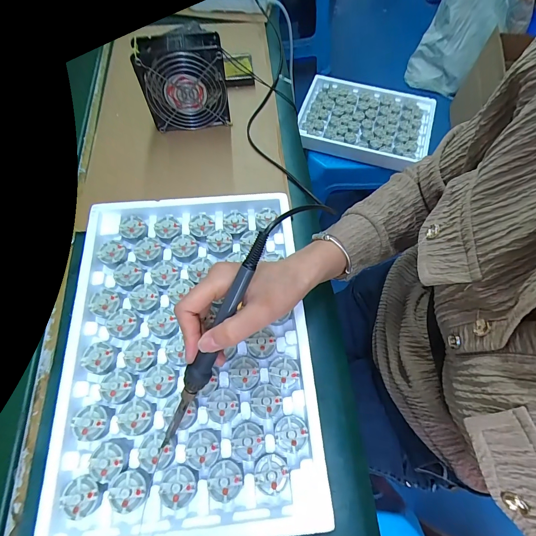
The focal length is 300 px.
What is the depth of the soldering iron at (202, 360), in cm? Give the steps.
Edge pixels: (268, 232), (160, 450)
True size parallel to the image plane ≈ 20.7 cm
Size in pixels = √((268 − 160)² + (450 − 232)²) = 243 px
Depth = focal length × true size / size in pixels = 300 × 20.7 / 243 = 25.6 cm
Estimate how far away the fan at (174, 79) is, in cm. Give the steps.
Edge pixels: (173, 29), (187, 130)
True size parallel to the image plane ≈ 14.8 cm
Size in pixels = √((187 − 173)² + (130 − 29)²) = 102 px
Depth = focal length × true size / size in pixels = 300 × 14.8 / 102 = 43.5 cm
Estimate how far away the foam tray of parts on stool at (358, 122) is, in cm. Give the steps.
Edge pixels: (298, 112), (430, 140)
True size parallel to the image plane ≈ 36.8 cm
Size in pixels = √((430 − 298)² + (140 − 112)²) = 135 px
Depth = focal length × true size / size in pixels = 300 × 36.8 / 135 = 81.8 cm
